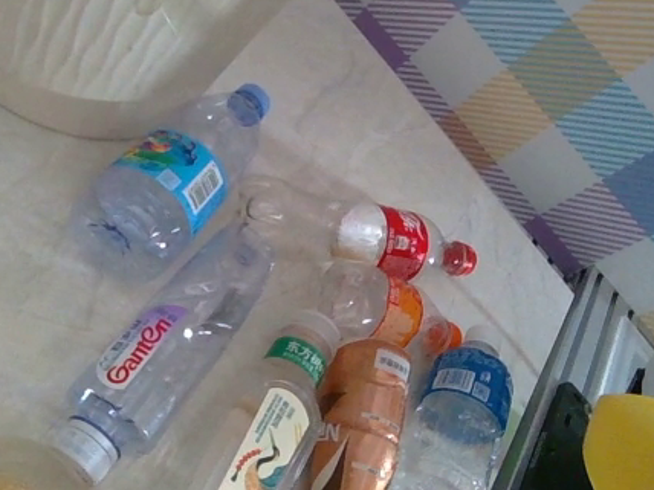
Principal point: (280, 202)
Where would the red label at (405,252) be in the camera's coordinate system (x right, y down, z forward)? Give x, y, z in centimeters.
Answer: (10.0, 4.0, 47.7)
